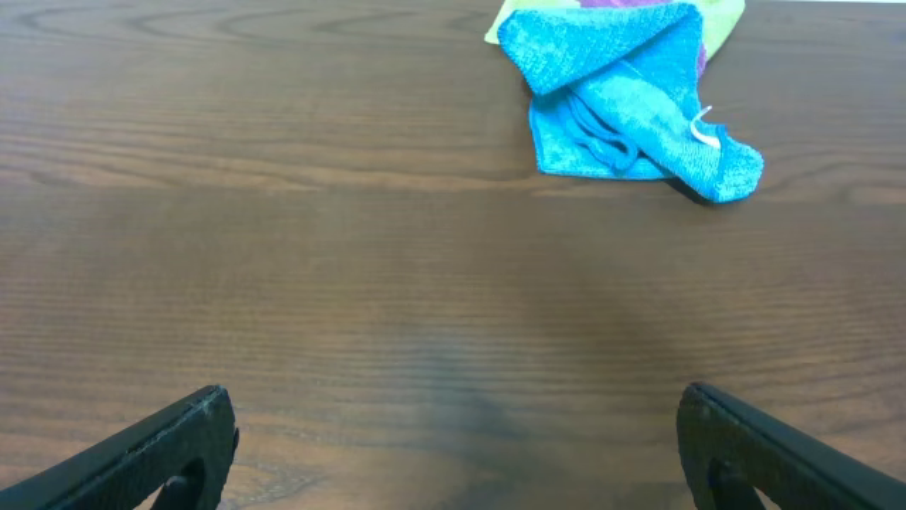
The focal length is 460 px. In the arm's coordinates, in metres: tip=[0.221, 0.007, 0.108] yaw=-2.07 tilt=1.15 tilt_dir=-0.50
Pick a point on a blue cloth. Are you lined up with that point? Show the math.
Blue cloth: pixel (602, 58)
Going straight down, the gripper lands: below the image
Gap right in the image ≈ 0.106 m
Gap up in the image ≈ 0.279 m
Image right, in the arm's axes = (cos(yaw), sin(yaw)) = (cos(-2.07), sin(-2.07)) = (-0.479, -0.878)
Image up, in the arm's axes = (-sin(yaw), cos(yaw)) = (0.878, -0.479)
Move = gap right × image right + gap up × image up = 0.106 × (-0.479, -0.878) + 0.279 × (0.878, -0.479) = (0.194, -0.227) m
Goal = tip + move = (0.221, 0.007) + (0.194, -0.227) = (0.415, -0.220) m
Length of the move = √(0.194² + (-0.227)²) = 0.299 m
Lined up (within 0.02 m)? 0.299 ≥ 0.02, so no
